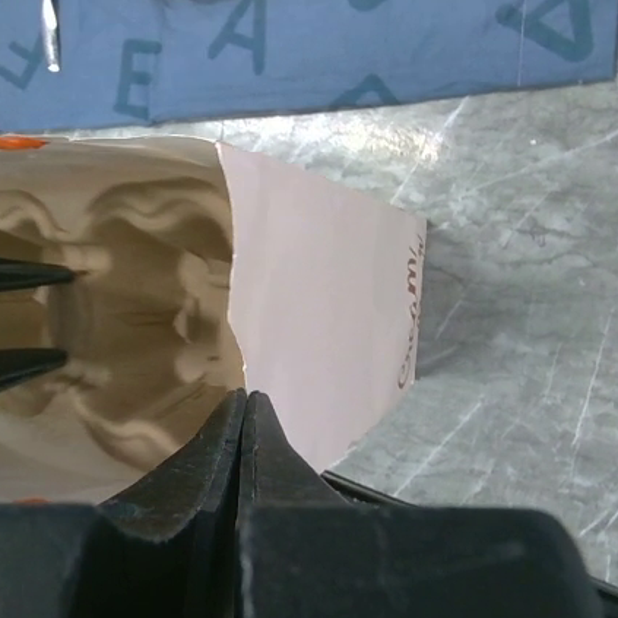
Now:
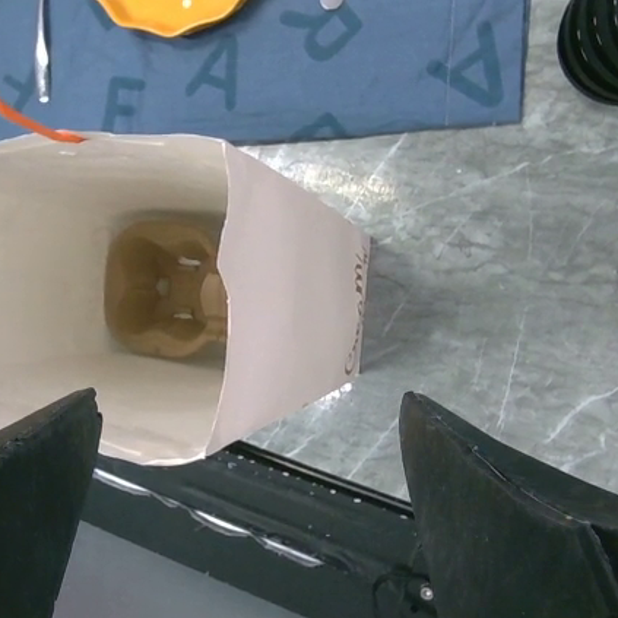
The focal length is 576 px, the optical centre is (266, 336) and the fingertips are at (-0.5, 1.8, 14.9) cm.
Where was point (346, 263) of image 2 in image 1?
[397, 261]
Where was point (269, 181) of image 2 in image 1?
[292, 185]
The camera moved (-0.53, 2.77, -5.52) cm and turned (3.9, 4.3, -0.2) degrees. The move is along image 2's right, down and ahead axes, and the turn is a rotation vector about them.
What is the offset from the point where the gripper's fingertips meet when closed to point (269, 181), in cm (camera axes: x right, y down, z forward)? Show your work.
Same point in image 1: (292, 185)
Lens distortion: small
With the camera's turn undone = (292, 185) rotated by (-3.9, -4.3, 0.2) degrees = (249, 226)
Parallax in y = 226 - 181 = 45 px
Pixels from centre = 226 - 336 = -110 px
Depth = (focal length * move down - pixels from centre * move ahead) / parallax = (576 * 2.77 - (-110) * (-5.52)) / 45 = (1595.52 - 607.2) / 45 = 988.32 / 45 = 22.0 cm
Right of the camera = (x - centre x) * depth / focal length = (269 - 266) * 22.0 / 576 = 0.1 cm
Down from the camera = (y - centre y) * depth / focal length = (181 - 336) * 22.0 / 576 = -5.9 cm
Offset = (right, down, depth) - fingertips = (0.1, -5.9, 22.0) - (-0.5, 1.8, 14.9) = (0.6, -7.7, 7.1) cm
Is that point where the fingertips would close? no
